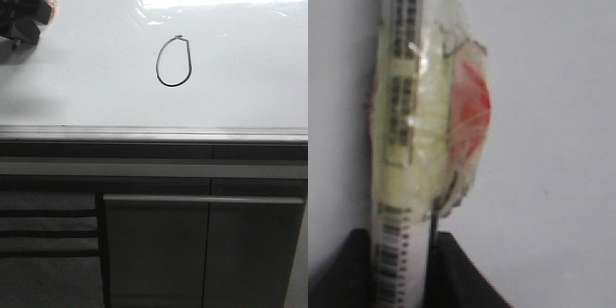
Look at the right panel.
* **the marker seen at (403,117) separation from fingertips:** 50 mm
